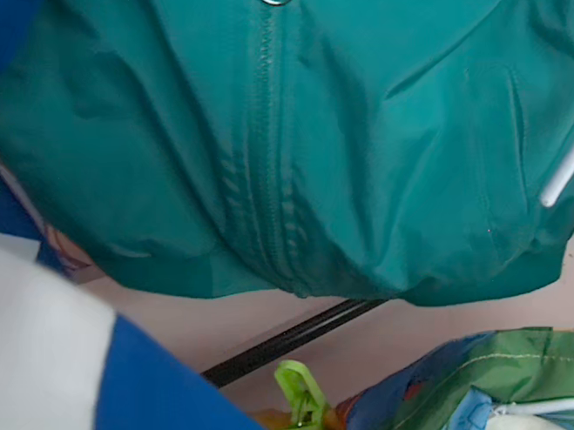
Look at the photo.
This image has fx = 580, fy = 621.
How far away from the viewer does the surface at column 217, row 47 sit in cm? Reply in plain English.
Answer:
That's 27.9cm.
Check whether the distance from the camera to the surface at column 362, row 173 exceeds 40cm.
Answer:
No.
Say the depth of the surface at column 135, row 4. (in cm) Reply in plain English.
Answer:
Maybe 28.2cm.
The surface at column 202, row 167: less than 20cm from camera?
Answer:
No.
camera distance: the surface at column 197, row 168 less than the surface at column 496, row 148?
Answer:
No.
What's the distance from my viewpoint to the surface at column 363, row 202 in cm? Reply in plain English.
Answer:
Somewhere near 29.2cm.
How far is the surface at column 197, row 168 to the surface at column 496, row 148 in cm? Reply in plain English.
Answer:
Around 15.4cm, point to point.
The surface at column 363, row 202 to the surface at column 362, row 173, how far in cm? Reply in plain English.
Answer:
That's roughly 1.5cm.
